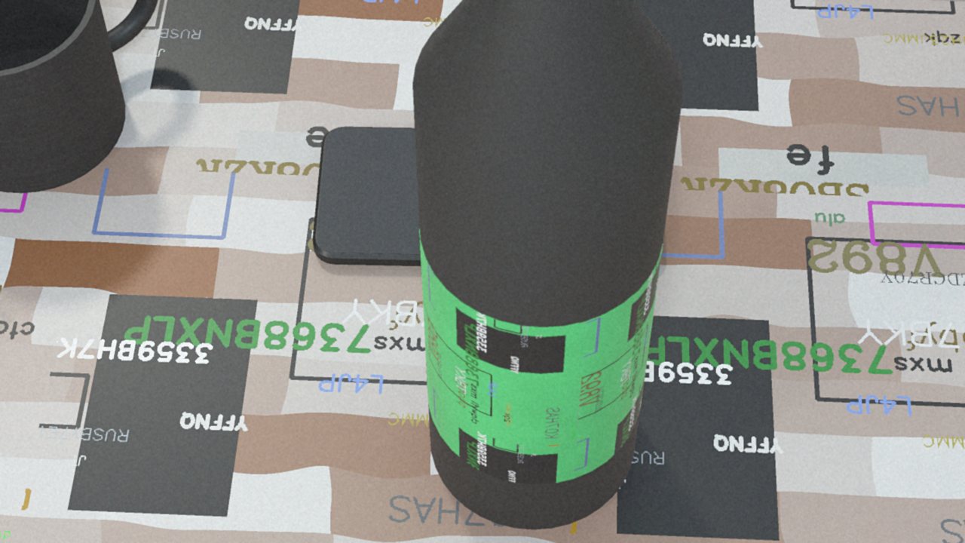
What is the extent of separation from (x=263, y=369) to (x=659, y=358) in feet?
0.572

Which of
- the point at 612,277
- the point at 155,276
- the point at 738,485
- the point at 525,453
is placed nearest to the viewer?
the point at 612,277

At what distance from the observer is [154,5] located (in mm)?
890

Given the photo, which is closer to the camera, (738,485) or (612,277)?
(612,277)

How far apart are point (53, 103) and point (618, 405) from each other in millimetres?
299

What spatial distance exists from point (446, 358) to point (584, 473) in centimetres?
8.7

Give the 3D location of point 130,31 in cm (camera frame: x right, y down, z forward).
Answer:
(-17.0, -11.6, 89.2)

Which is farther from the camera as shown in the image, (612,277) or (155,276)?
(155,276)

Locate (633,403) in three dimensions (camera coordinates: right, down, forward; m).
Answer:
(0.059, 0.052, 0.724)

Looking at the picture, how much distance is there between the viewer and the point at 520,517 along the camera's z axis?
759mm

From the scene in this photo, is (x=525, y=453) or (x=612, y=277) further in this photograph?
(x=525, y=453)

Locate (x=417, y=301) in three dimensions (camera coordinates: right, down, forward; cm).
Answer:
(-2.9, 1.3, 83.1)

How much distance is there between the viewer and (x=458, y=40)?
1.882 ft

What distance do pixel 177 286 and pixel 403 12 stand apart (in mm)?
194

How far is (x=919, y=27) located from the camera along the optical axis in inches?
36.40

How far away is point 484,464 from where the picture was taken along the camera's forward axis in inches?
28.78

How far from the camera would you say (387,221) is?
2.777ft

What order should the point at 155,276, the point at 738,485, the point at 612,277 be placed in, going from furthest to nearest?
the point at 155,276, the point at 738,485, the point at 612,277

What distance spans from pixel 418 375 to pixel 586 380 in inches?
5.91

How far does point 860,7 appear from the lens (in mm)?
932

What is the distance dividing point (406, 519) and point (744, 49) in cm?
30.6

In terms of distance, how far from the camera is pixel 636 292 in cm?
64.7

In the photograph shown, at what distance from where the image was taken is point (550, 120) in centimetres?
56.4
